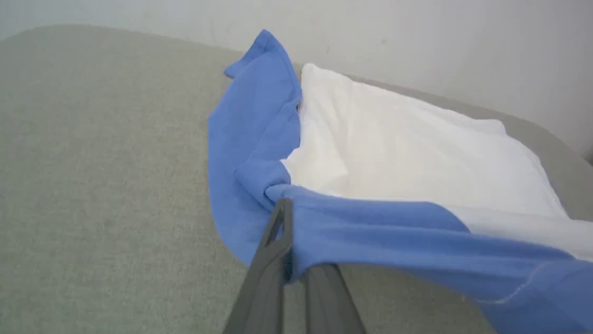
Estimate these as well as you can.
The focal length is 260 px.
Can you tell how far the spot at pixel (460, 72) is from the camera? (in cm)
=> Approx. 65.3 cm.
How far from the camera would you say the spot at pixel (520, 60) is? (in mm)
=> Approx. 627 mm.
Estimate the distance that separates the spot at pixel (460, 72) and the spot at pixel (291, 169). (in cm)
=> Approx. 64.5 cm.
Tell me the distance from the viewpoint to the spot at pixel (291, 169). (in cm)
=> Approx. 23.2 cm.
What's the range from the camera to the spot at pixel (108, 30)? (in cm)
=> Approx. 42.6 cm.
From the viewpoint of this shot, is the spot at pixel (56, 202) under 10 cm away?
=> No.
